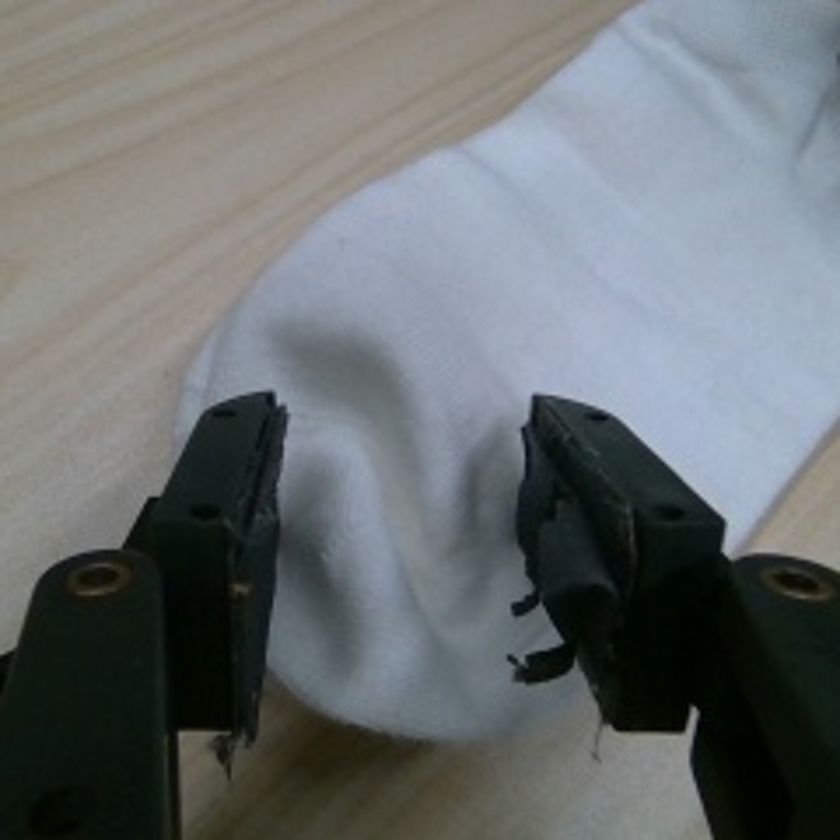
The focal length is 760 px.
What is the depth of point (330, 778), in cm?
10.1
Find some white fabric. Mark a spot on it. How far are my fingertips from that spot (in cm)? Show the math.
Where the fingertips would meet: at (404, 470), depth ≈ 11.4 cm
White fabric: at (645, 257), depth ≈ 13.1 cm
Forward = object depth - fingertip depth = 13.1 - 11.4 = 1.7 cm
Right of the fingertips ≈ 4.3 cm
Down from the fingertips ≈ -3.6 cm
Straight-line distance = sqrt(forward^2 + right^2 + down^2) = sqrt(1.7^2 + 4.3^2 + (-3.6)^2) = 5.9 cm
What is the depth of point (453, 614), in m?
0.09
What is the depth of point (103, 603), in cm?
6.3
